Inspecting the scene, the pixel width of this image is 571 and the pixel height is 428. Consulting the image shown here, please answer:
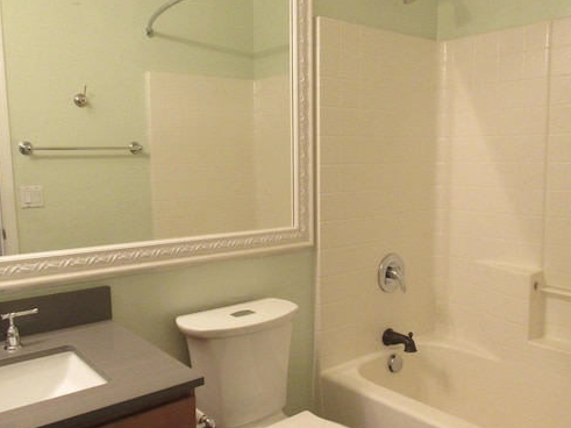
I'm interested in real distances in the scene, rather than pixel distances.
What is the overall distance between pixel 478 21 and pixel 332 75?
80cm

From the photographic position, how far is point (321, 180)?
2.03m

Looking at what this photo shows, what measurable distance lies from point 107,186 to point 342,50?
104 centimetres

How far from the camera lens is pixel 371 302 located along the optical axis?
224cm

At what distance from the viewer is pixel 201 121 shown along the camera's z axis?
185 centimetres

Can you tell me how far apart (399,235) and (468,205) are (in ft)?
1.17

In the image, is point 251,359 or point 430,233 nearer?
point 251,359

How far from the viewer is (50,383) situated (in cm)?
130

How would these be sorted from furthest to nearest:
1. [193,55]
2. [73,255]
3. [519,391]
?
1. [519,391]
2. [193,55]
3. [73,255]

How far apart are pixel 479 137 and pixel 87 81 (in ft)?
5.41

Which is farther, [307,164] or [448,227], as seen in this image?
[448,227]

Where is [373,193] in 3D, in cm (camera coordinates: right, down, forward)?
(37, -8, 221)

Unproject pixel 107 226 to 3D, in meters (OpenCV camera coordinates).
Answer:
(-0.54, 0.04, 1.59)

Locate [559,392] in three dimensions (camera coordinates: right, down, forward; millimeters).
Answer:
(1068, 695, 2063)

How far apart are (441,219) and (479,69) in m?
0.69

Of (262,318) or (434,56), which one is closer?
(262,318)

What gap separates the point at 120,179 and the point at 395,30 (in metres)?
1.35

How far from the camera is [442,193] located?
250 centimetres

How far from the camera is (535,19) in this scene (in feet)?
7.11

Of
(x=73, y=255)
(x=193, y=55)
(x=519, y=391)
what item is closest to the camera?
(x=73, y=255)

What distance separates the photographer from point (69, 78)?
5.04ft

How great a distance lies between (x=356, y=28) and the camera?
211cm

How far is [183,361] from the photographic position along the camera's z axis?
1.73 metres
